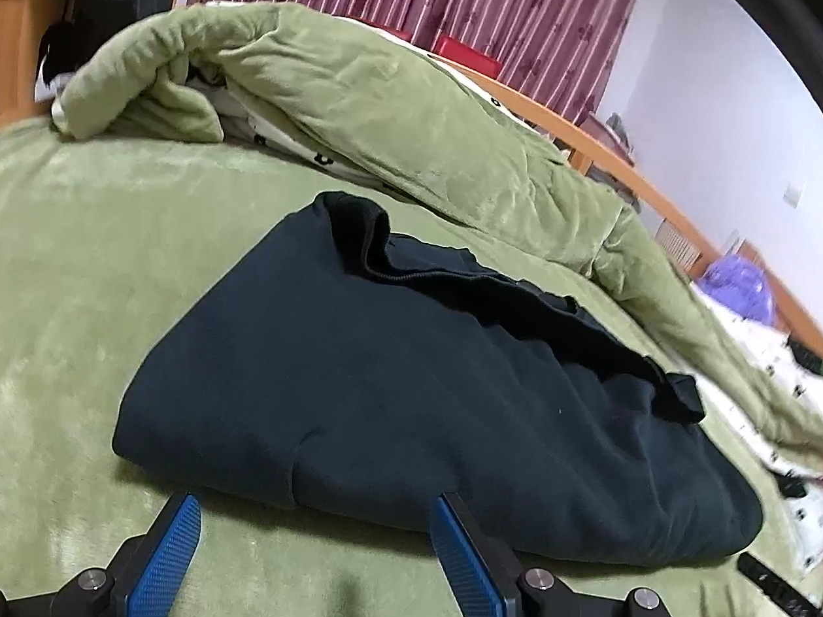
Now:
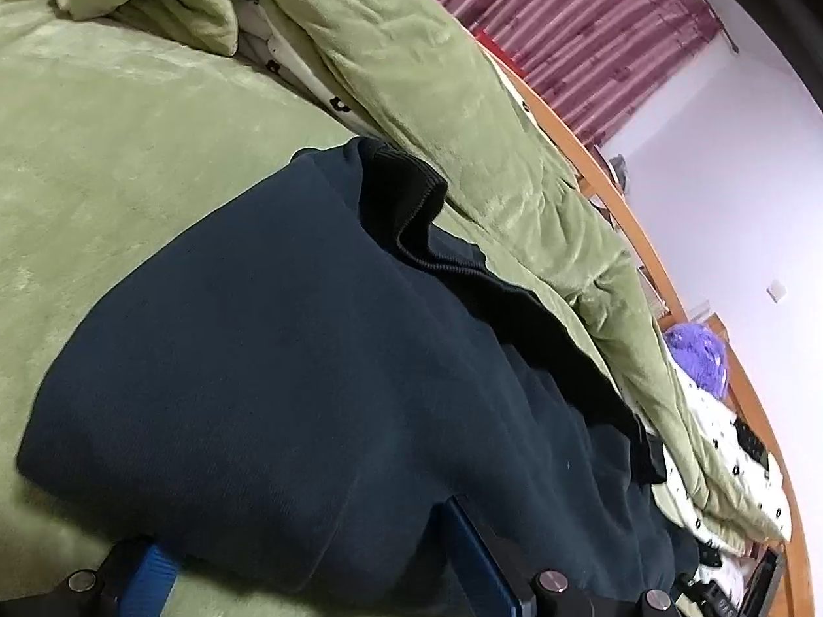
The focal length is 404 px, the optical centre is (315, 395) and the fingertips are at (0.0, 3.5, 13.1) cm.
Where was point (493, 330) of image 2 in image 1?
[474, 316]
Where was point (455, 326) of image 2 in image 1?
[427, 323]
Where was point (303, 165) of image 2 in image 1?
[282, 227]
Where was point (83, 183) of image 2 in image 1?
[128, 283]
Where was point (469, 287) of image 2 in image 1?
[442, 287]
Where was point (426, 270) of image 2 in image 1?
[396, 283]
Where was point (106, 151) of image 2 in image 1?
[138, 256]
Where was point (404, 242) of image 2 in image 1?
[372, 266]
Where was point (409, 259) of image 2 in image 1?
[380, 278]
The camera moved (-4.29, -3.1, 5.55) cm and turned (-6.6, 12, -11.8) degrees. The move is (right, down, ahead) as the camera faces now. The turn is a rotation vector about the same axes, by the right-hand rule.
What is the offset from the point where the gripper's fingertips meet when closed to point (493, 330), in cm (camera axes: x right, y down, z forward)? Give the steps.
Match in image 1: (474, 316)
Lens distortion: small
Without the rotation = (474, 316) rotated by (6.6, -12, 11.8) degrees = (402, 298)
Disparity in x = 402 - 493 = -91 px
Pixels from centre = 402 - 315 = 87 px
Depth = (focal length × move right - pixels from centre × move ahead) / disparity = (404 × (-4.29) - 87 × 5.55) / (-91) = (-1733.16 - 482.85) / (-91) = -2216.01 / (-91) = 24.4 cm
Right of the camera ≈ 11.6 cm
Down from the camera ≈ -4.3 cm
From the fingertips = (right, down, depth) - fingertips = (11.6, -4.3, 24.4) - (0.0, 3.5, 13.1) = (11.6, -7.8, 11.3) cm
Between the fingers? no
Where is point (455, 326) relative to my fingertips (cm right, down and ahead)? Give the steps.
Match in image 1: (427, 323)
Lens distortion: small
Without the rotation = (427, 323) rotated by (6.6, -12, 11.8) degrees = (359, 294)
Disparity in x = 359 - 455 = -96 px
Pixels from centre = 359 - 315 = 44 px
Depth = (focal length × move right - pixels from centre × move ahead) / disparity = (404 × (-4.29) - 44 × 5.55) / (-96) = (-1733.16 - 244.2) / (-96) = -1977.36 / (-96) = 20.6 cm
Right of the camera ≈ 7.5 cm
Down from the camera ≈ -3.7 cm
From the fingertips = (right, down, depth) - fingertips = (7.5, -3.7, 20.6) - (0.0, 3.5, 13.1) = (7.5, -7.2, 7.5) cm
Between the fingers? no
